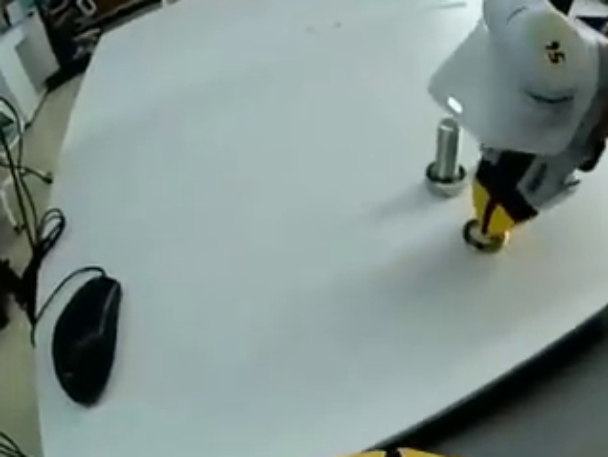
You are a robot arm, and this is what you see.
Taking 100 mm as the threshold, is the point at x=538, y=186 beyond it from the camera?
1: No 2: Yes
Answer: 2
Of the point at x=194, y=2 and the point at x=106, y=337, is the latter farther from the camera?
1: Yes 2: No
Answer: 2
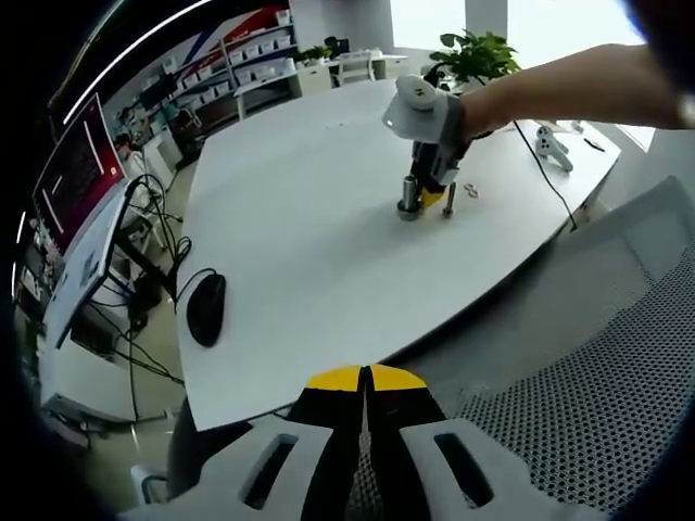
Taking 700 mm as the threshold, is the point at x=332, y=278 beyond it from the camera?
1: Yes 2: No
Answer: 2
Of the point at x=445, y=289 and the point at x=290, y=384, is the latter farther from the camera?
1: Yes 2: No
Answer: 2
